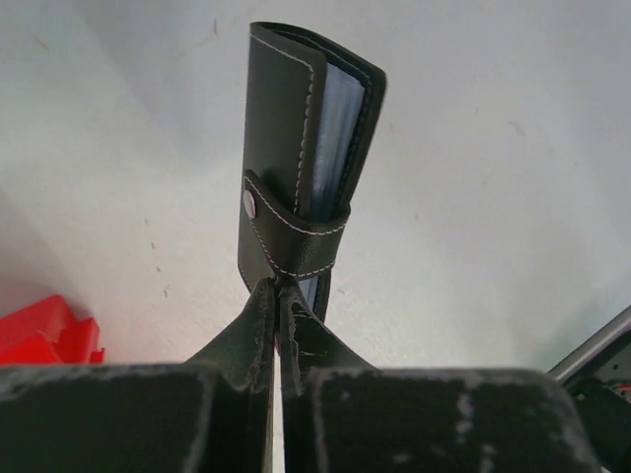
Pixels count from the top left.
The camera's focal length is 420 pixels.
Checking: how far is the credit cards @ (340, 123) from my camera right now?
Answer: About 4.5 inches
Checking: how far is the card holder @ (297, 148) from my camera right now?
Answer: About 4.7 inches
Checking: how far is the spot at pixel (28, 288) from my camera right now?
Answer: About 8.7 inches
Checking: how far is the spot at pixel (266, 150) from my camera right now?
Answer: About 5.3 inches
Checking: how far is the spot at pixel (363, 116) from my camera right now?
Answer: About 4.4 inches
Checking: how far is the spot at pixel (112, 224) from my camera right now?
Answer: About 9.1 inches
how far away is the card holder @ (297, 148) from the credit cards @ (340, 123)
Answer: About 0.6 inches
